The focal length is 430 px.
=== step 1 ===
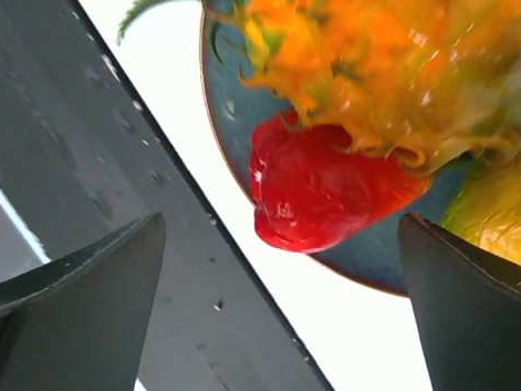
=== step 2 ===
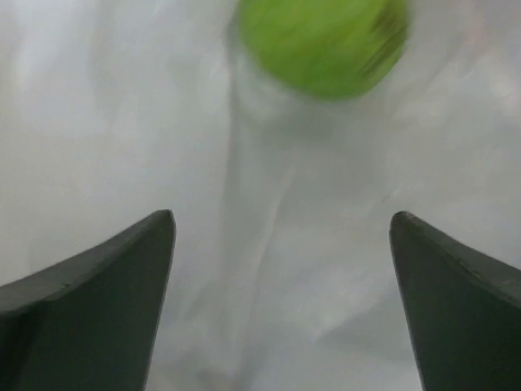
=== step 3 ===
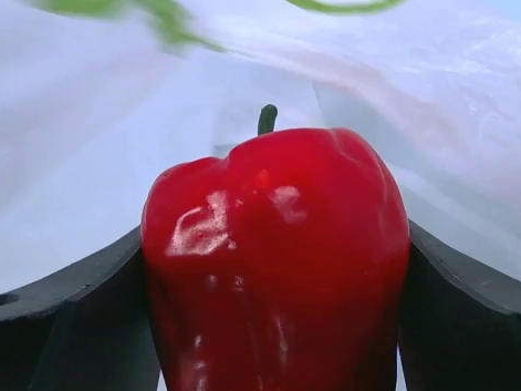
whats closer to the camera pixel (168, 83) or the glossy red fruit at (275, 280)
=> the glossy red fruit at (275, 280)
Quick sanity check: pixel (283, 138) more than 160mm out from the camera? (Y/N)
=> N
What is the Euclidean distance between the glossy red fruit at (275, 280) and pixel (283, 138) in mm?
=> around 32mm
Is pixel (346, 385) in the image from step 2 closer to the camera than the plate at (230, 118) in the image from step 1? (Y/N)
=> N
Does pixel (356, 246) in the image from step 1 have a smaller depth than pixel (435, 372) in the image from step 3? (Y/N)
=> N
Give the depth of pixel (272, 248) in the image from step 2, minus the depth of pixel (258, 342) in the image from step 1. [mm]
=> -41mm
